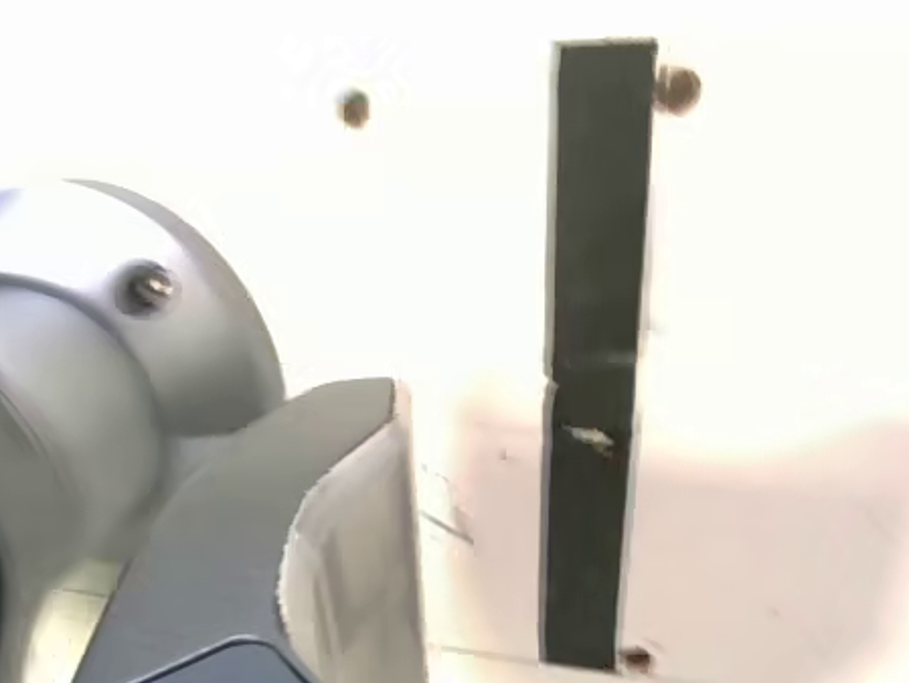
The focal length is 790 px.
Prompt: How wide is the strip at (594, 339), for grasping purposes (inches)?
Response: 0.8

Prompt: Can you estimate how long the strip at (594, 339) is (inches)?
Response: 5.9

